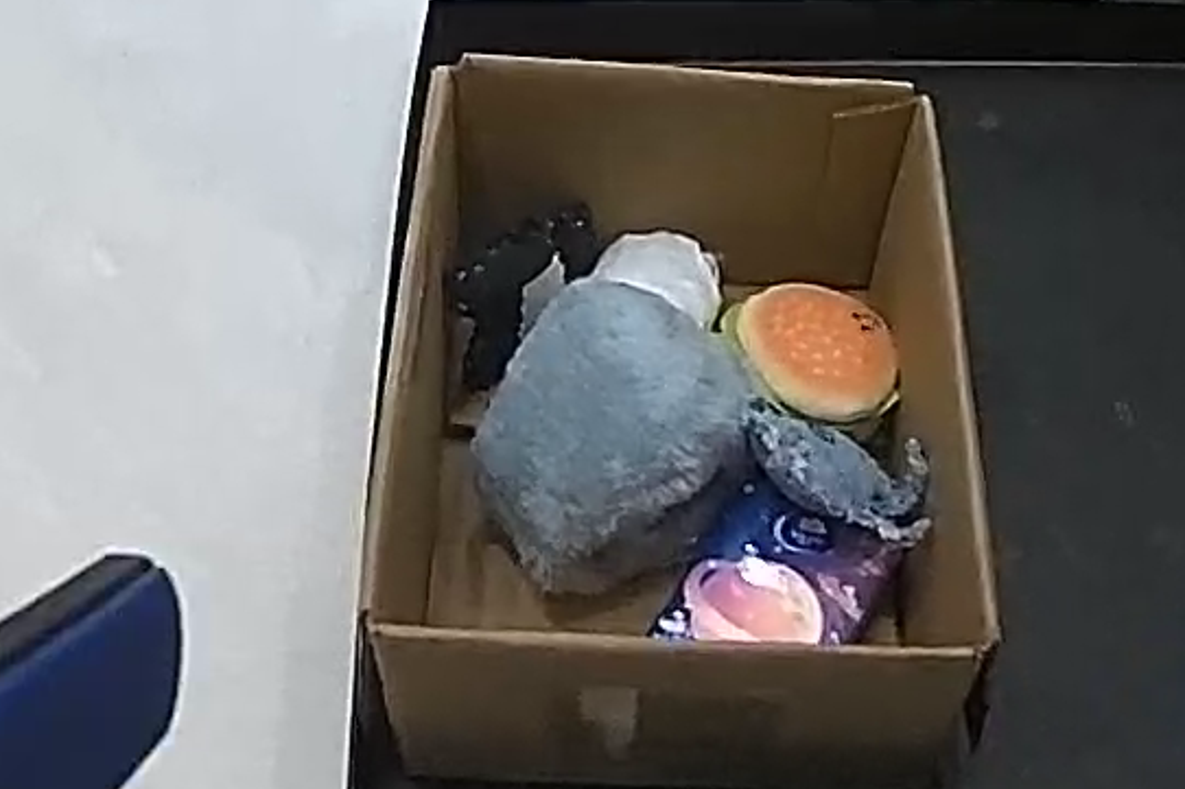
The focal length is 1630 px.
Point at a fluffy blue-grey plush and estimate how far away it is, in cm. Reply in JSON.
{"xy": [606, 455], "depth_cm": 40.7}
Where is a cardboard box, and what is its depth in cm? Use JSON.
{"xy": [801, 178], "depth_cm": 50.4}
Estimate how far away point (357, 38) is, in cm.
61.8
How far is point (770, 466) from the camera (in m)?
0.42
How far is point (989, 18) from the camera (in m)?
0.60
